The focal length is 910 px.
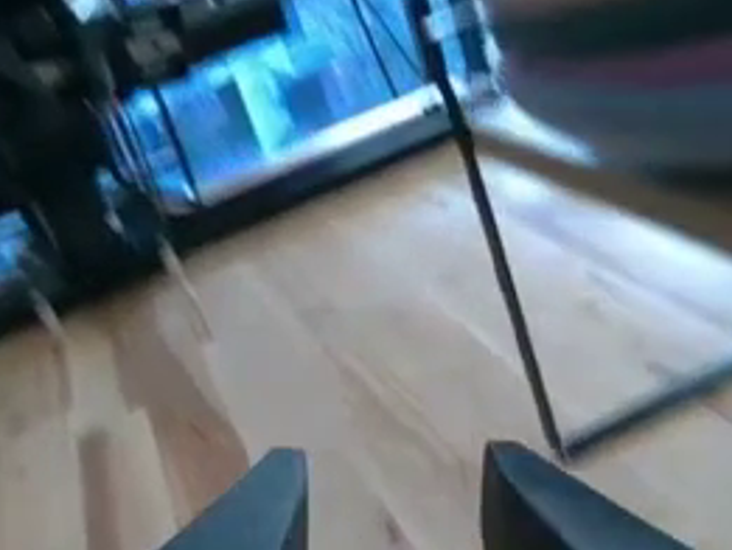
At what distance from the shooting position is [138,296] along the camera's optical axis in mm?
709

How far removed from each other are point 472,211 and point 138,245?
0.901 feet

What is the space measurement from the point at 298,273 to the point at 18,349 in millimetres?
230

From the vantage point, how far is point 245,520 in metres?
0.081

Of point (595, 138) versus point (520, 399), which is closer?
point (595, 138)

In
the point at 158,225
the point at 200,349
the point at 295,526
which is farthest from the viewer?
the point at 158,225

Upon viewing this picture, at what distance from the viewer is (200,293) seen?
676mm

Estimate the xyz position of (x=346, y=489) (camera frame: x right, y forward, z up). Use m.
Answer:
(-0.009, 0.405, -0.097)

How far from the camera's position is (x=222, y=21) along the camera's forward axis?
1.042 metres

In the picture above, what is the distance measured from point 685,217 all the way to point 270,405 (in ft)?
1.020

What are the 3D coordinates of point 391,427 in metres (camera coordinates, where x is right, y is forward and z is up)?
(0.012, 0.439, -0.074)

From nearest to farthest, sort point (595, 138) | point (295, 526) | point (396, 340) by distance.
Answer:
1. point (295, 526)
2. point (595, 138)
3. point (396, 340)

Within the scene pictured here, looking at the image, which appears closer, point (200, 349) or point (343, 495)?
point (343, 495)

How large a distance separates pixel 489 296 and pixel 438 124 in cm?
31.7

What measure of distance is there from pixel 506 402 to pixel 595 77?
0.817ft

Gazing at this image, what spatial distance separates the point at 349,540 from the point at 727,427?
15.9 centimetres

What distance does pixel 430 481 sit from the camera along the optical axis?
0.394 metres

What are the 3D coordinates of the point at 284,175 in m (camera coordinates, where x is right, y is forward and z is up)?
(-0.073, 0.808, 0.087)

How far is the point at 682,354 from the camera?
42.3 centimetres

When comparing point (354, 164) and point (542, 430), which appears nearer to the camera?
point (542, 430)

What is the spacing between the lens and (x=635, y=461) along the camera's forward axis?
14.46 inches

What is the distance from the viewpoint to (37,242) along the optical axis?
0.750 m

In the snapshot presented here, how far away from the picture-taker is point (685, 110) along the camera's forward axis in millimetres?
191
